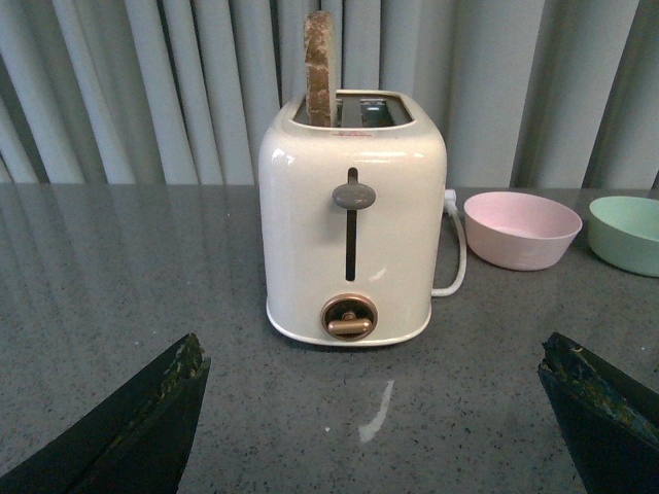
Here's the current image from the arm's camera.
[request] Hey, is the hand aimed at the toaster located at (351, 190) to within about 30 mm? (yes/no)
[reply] Yes
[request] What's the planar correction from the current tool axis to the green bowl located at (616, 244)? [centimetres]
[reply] 27.8 cm right and 12.6 cm down
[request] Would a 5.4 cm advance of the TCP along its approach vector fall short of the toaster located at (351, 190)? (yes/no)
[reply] Yes
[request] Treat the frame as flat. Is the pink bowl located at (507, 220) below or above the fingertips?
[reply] Above
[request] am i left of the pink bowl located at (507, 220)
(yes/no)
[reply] Yes
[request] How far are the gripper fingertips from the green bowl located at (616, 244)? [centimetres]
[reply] 41.3 cm
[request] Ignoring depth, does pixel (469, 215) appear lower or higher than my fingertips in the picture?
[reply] Higher
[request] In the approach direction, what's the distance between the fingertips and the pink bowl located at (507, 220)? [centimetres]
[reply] 36.4 cm
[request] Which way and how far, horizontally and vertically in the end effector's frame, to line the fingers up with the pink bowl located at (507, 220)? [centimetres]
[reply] 20.4 cm right and 14.1 cm down
